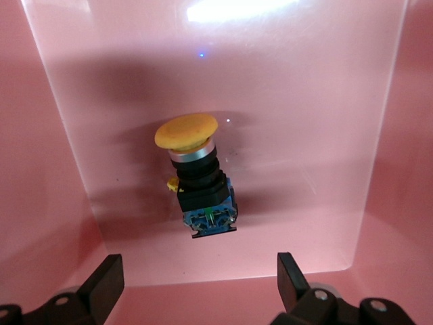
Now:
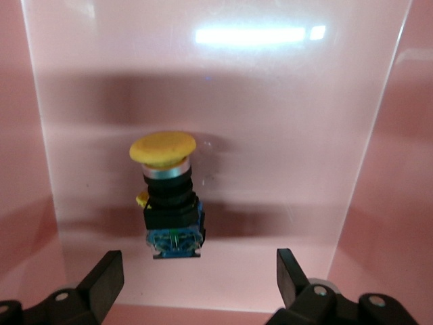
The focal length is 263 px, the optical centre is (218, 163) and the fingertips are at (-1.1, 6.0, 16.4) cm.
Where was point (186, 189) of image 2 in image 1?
[214, 168]
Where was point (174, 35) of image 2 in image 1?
[178, 16]
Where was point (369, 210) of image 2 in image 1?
[395, 162]
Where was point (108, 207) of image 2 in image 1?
[142, 196]
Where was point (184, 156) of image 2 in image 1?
[208, 136]
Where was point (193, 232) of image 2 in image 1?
[226, 208]
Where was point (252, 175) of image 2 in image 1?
[274, 144]
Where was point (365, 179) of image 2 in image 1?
[390, 124]
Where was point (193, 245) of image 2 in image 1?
[228, 220]
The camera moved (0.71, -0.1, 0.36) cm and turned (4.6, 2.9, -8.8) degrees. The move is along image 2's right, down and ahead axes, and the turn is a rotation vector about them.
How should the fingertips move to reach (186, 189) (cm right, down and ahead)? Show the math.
Match in image 1: (214, 168)
Lens distortion: small
Without the rotation = (214, 168) rotated by (-4.6, -2.9, 8.8) degrees = (198, 187)
Parallax in x = 198 − 186 = 12 px
Pixels from centre = 198 − 218 = -20 px
Depth = (focal length × move right − pixels from centre × move ahead) ÷ parallax = (263 × 0.71 − (-20) × 0.36) ÷ 12 = (186.73 − (-7.2)) ÷ 12 = 193.93 ÷ 12 = 16.2 cm
Right of the camera = (x − centre x) × depth ÷ focal length = (186 − 218) × 16.2 ÷ 263 = -2.0 cm
Down from the camera = (y − centre y) × depth ÷ focal length = (189 − 163) × 16.2 ÷ 263 = 1.6 cm
Offset = (right, down, depth) − fingertips = (-2.0, 1.6, 16.2) − (-1.1, 6.0, 16.4) = (-0.9, -4.4, -0.2) cm
Is that point where the fingertips would close? no
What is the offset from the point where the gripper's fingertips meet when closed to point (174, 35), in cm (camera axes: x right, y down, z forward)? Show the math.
Match in image 1: (178, 16)
Lens distortion: small
Without the rotation = (178, 16) rotated by (-4.6, -2.9, 8.8) degrees = (187, 36)
Parallax in x = 187 − 174 = 13 px
Pixels from centre = 187 − 218 = -31 px
Depth = (focal length × move right − pixels from centre × move ahead) ÷ parallax = (263 × 0.71 − (-31) × 0.36) ÷ 13 = (186.73 − (-11.16)) ÷ 13 = 197.89 ÷ 13 = 15.2 cm
Right of the camera = (x − centre x) × depth ÷ focal length = (174 − 218) × 15.2 ÷ 263 = -2.5 cm
Down from the camera = (y − centre y) × depth ÷ focal length = (35 − 163) × 15.2 ÷ 263 = -7.4 cm
Offset = (right, down, depth) − fingertips = (-2.5, -7.4, 15.2) − (-1.1, 6.0, 16.4) = (-1.4, -13.4, -1.2) cm
Is that point where the fingertips would close? no
